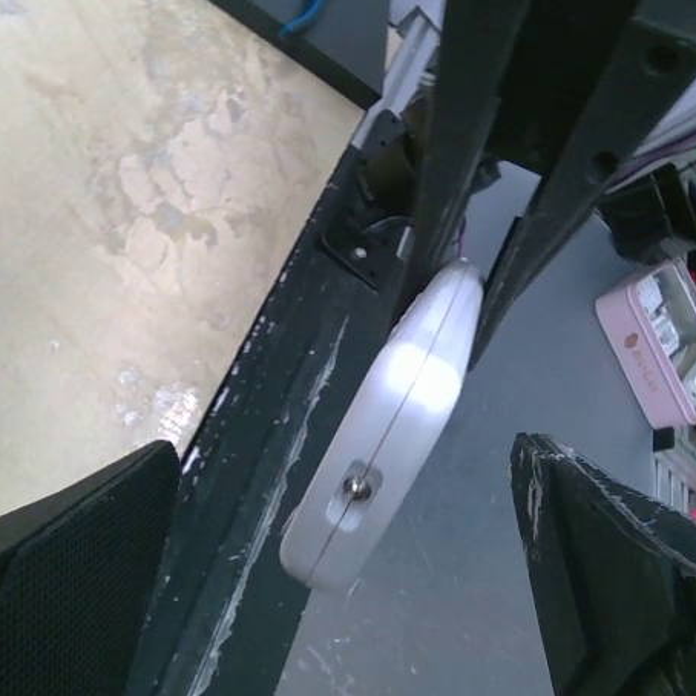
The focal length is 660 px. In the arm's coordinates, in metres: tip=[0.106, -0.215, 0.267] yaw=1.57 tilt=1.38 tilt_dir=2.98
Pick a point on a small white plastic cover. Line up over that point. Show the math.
Small white plastic cover: at (399, 414)
Spot straight below the gripper: (32, 567)
Offset right in the image ≈ -0.017 m (measured in the arm's xy plane; from this camera angle, the point appears right of the landing spot)
Offset up in the image ≈ -0.007 m (measured in the arm's xy plane; from this camera angle, the point appears above the landing spot)
Image right, in the arm's axes = (cos(yaw), sin(yaw)) = (cos(1.57), sin(1.57)) = (0.001, 1.000)
Image up, in the arm's axes = (-sin(yaw), cos(yaw)) = (-1.000, 0.001)
Move = offset right × image right + offset up × image up = -0.017 × (0.001, 1.000) + (-0.007) × (-1.000, 0.001) = (0.007, -0.017) m
Goal = tip + move = (0.106, -0.215) + (0.007, -0.017) = (0.113, -0.232) m
Distance to move = √(0.007² + (-0.017)²) = 0.018 m
Lined up before the move (within 0.02 m)? 0.018 < 0.02, so yes
